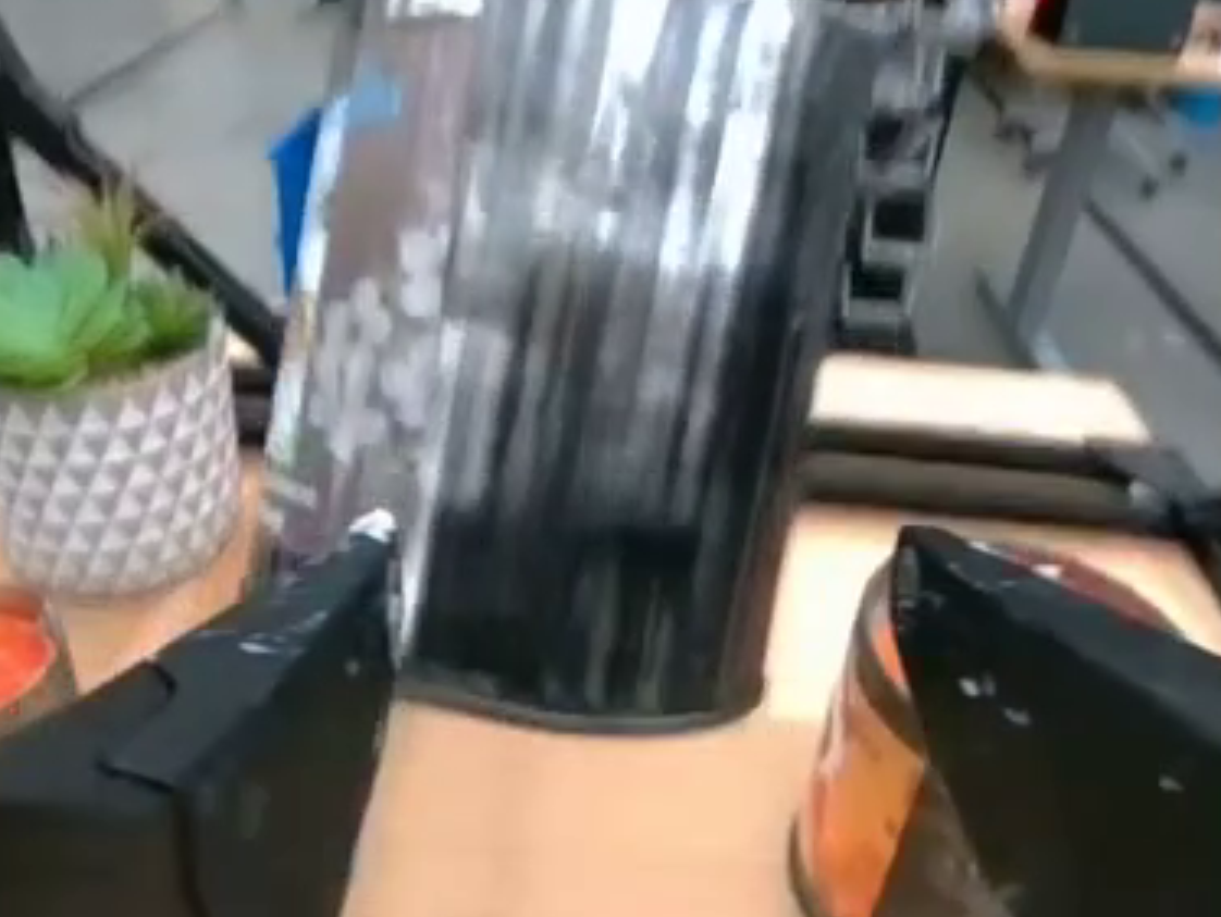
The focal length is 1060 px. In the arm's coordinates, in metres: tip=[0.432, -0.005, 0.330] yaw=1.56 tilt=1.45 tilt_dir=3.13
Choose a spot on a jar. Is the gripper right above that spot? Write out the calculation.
Jar: pixel (582, 285)
Going straight down, the gripper lands at: (627, 682)
Gap right in the image: about -0.007 m
Gap up in the image: about 0.019 m
Image right, in the arm's axes = (cos(yaw), sin(yaw)) = (cos(1.56), sin(1.56)) = (0.011, 1.000)
Image up, in the arm's axes = (-sin(yaw), cos(yaw)) = (-1.000, 0.011)
Move = gap right * image right + gap up * image up = -0.007 * (0.011, 1.000) + 0.019 * (-1.000, 0.011) = (-0.019, -0.007) m
Target = tip + move = (0.432, -0.005) + (-0.019, -0.007) = (0.413, -0.012) m
Length of the move = sqrt((-0.019)^2 + (-0.007)^2) = 0.02025 m
Lined up (within 0.02 m)? 0.02025 >= 0.02, so no
